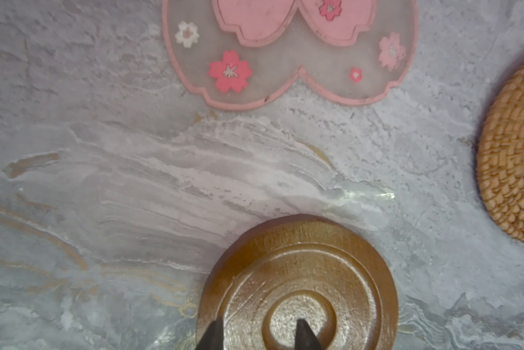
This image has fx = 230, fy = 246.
The lateral shift required before the jaws line up with the wooden coaster @ <299, 268> is 2.1 cm to the right.
By my estimate, the wooden coaster @ <299, 268> is 11.9 cm from the camera.
